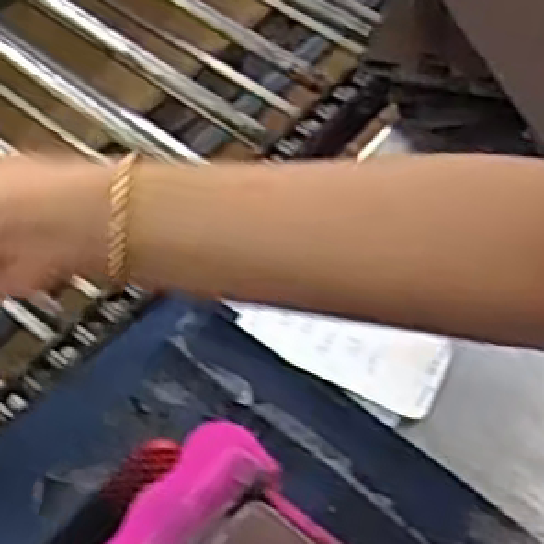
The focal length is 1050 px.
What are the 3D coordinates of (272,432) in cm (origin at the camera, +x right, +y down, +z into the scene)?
(0.0, 7.3, 49.8)

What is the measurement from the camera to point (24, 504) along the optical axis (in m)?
0.464

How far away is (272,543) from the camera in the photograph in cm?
33.8

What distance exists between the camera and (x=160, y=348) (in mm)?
514

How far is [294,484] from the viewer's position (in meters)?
0.486

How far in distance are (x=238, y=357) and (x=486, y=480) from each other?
0.408 ft

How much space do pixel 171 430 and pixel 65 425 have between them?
50mm

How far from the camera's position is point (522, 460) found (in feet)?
1.670

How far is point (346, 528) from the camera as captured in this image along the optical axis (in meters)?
0.479

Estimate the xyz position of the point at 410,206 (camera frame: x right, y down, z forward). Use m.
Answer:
(0.052, -0.025, 0.401)

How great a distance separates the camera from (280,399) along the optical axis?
1.662 ft

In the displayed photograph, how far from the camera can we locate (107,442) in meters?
0.485

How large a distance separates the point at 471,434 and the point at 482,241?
142 millimetres

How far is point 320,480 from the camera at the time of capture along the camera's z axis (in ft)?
1.600

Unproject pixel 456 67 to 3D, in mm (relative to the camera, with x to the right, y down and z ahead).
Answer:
(104, -116, 599)

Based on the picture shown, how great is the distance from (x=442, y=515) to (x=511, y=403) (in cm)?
7.0

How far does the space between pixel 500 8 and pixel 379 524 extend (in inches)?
12.85
